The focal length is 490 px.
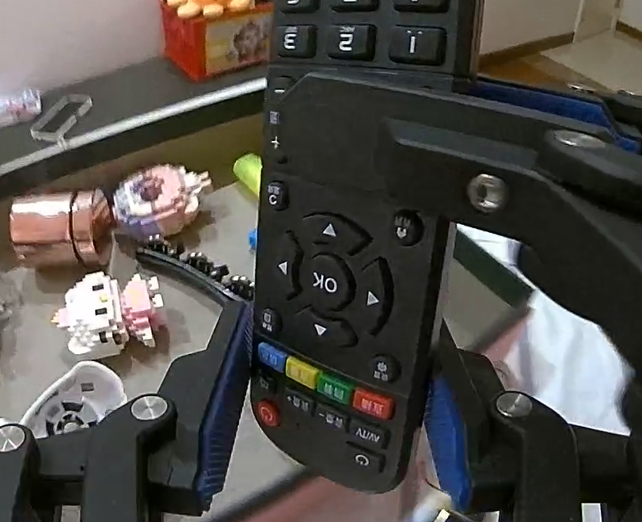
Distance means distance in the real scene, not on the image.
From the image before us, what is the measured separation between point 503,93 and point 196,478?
0.084m

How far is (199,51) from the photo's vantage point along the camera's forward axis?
3.446 ft

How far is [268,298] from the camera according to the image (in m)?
0.104

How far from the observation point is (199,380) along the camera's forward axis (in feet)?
0.292

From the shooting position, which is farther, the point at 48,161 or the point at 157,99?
the point at 157,99

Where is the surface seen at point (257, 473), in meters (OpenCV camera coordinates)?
(-0.028, 0.095, 0.203)

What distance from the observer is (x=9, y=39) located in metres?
0.898

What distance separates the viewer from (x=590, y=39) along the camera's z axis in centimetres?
283.7

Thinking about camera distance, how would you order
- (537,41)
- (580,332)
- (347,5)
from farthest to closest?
(537,41) > (580,332) > (347,5)

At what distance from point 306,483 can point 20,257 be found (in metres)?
0.205

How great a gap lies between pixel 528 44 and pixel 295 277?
2849 millimetres

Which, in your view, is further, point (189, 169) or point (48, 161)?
point (189, 169)

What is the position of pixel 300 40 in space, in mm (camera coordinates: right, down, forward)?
(-4, -40, 84)

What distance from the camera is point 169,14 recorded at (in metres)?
1.081

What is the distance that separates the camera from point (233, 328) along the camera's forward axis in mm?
105

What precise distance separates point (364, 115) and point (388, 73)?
1.4cm

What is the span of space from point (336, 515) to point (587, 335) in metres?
0.178

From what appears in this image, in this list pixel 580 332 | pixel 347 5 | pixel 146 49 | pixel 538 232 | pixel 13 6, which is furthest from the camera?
pixel 146 49

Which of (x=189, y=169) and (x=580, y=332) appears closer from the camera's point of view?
(x=580, y=332)

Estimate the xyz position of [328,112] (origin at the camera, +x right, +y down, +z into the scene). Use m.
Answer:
(0.001, -0.023, 0.073)

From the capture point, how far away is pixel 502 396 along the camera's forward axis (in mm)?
82

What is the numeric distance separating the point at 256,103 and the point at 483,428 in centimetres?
30.3

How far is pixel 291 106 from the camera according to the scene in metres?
0.076
